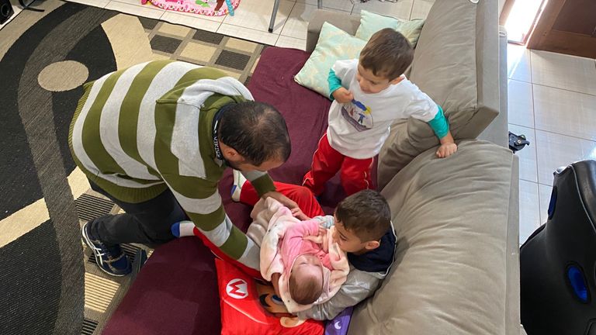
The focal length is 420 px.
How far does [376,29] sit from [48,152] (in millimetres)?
1897

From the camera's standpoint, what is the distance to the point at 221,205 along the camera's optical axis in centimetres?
126

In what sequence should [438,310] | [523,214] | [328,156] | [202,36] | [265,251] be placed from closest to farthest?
[438,310]
[265,251]
[328,156]
[523,214]
[202,36]

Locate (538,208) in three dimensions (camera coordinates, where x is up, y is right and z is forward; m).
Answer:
(-0.23, 1.37, 2.37)

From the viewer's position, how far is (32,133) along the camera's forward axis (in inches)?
91.4

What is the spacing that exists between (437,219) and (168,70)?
934 mm

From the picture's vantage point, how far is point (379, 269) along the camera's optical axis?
1335mm

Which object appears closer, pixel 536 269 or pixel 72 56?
pixel 536 269

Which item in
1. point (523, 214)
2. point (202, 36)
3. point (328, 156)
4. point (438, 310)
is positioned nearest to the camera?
point (438, 310)

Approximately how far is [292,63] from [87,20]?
1.71 m

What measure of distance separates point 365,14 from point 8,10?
8.23 feet

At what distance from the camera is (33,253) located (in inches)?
75.0

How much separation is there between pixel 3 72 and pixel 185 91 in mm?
2188

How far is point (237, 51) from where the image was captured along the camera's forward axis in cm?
294

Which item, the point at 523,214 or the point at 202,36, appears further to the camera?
the point at 202,36

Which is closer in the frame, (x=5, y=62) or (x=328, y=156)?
(x=328, y=156)

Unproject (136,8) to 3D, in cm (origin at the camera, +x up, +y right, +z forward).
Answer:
(122, -124, 319)

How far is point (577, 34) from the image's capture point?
3135 mm

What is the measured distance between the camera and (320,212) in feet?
5.46

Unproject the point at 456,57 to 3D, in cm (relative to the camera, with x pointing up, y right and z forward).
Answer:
(42, 61, 158)

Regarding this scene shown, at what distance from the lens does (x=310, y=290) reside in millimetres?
1282

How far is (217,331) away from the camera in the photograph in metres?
1.41

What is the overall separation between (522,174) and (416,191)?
1.45m
